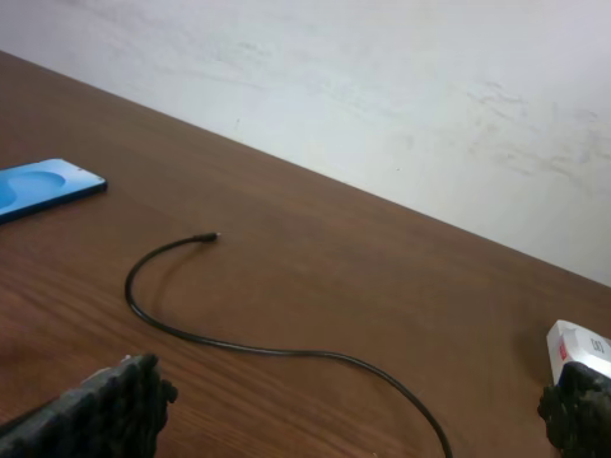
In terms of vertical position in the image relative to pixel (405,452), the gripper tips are further up.
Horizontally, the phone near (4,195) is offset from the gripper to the left.
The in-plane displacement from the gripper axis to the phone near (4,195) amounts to 33.1 cm left and 5.8 cm down.
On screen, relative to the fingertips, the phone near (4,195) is higher.
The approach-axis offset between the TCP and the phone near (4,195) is 28.0 cm.
